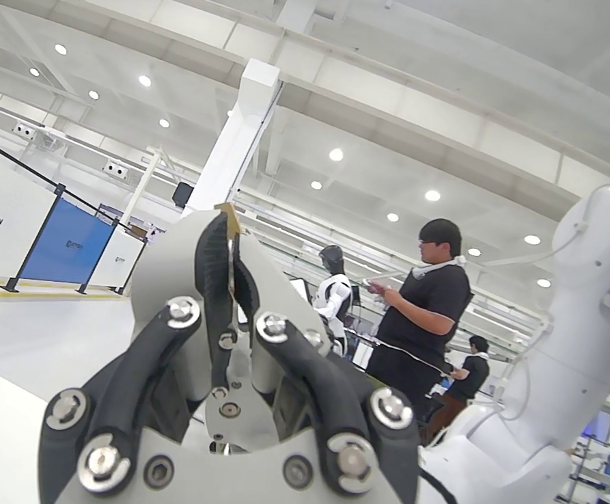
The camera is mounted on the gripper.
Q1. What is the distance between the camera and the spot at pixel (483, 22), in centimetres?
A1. 457.0 centimetres

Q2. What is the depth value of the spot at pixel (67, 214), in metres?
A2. 3.196 metres

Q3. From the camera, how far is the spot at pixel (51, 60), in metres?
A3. 6.163 metres

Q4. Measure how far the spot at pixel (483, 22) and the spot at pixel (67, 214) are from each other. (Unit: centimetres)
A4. 582.1 centimetres

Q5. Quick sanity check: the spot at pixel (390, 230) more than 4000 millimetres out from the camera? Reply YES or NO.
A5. YES

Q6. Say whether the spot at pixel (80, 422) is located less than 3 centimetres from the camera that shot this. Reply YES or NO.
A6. NO

